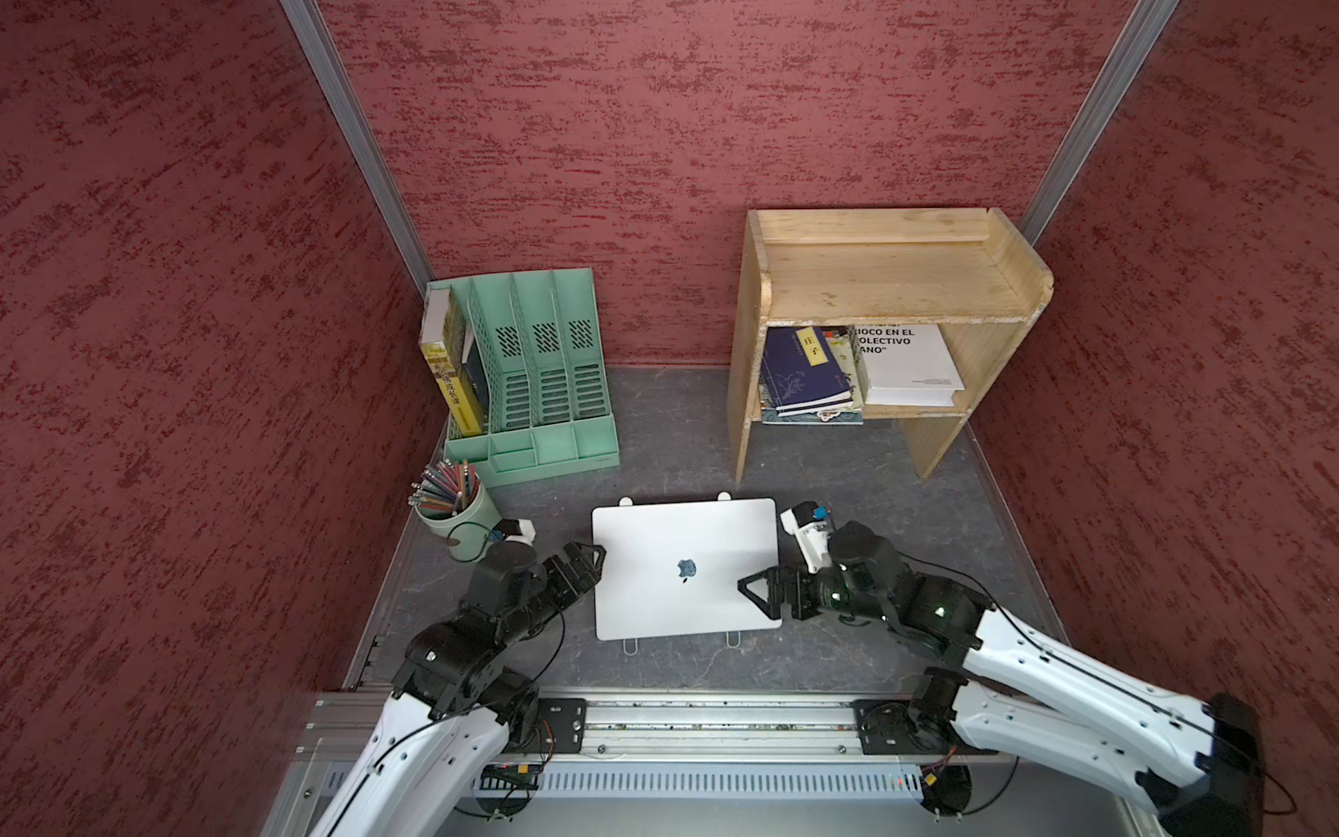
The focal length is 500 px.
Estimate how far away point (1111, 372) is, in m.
0.801
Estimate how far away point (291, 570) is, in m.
0.719
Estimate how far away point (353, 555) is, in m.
0.857
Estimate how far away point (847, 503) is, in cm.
100.7
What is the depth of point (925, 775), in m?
0.733
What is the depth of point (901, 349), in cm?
91.6
